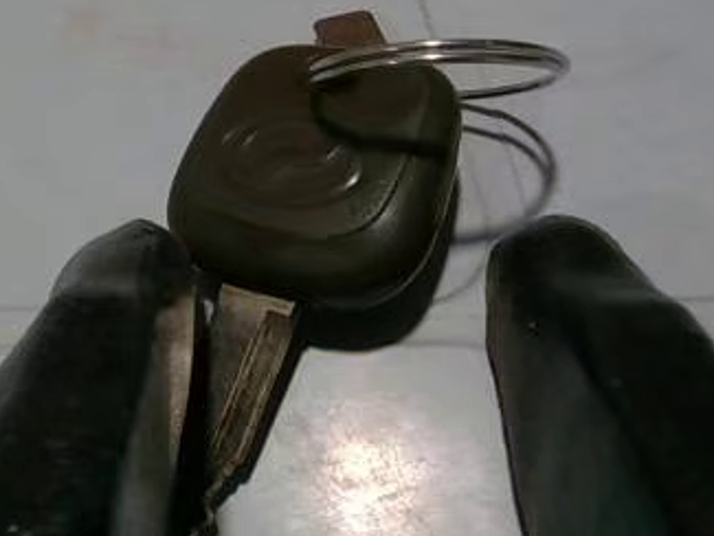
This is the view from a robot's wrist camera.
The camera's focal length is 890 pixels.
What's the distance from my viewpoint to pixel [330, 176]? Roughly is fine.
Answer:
4 inches.
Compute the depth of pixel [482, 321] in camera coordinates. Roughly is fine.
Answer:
4 inches.
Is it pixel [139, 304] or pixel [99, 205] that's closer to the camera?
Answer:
Pixel [139, 304].
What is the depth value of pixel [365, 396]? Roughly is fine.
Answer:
4 inches.
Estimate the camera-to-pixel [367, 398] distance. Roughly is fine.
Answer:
4 inches.
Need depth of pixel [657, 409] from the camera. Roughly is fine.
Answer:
3 inches.
